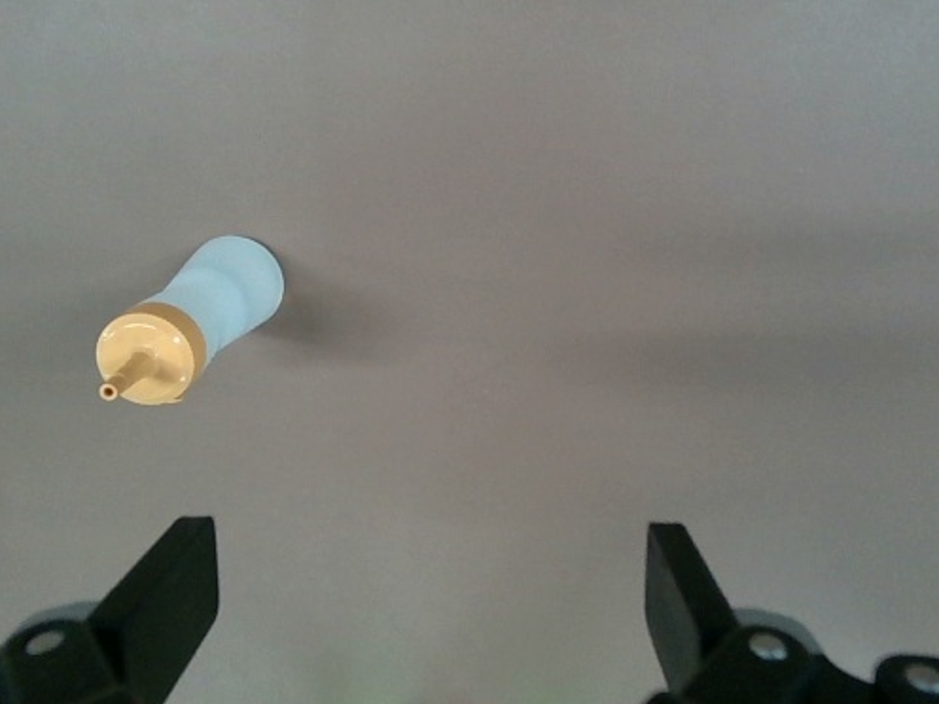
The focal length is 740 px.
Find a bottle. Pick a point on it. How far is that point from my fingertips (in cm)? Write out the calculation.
Where the fingertips would meet: at (437, 538), depth ≈ 16.4 cm
Bottle: at (154, 349), depth ≈ 38.3 cm
Forward = object depth - fingertip depth = 38.3 - 16.4 = 21.9 cm
Right of the fingertips ≈ -16.3 cm
Down from the fingertips ≈ -1.9 cm
Straight-line distance = √(forward² + right² + down²) = √(21.9² + (-16.3)² + (-1.9)²) = 27.4 cm
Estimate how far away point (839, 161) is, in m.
0.52
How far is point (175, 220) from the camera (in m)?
0.53
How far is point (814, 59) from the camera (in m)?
0.50
